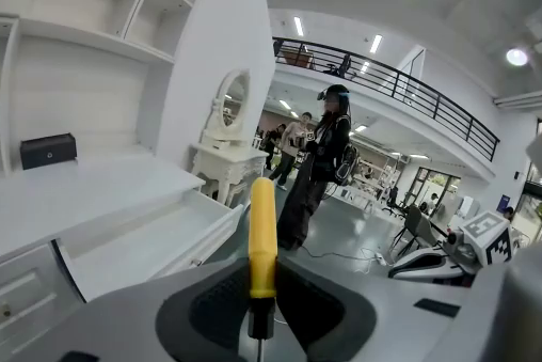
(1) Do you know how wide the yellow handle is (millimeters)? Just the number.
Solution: 20
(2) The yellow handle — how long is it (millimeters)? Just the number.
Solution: 90
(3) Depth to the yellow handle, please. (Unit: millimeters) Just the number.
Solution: 118
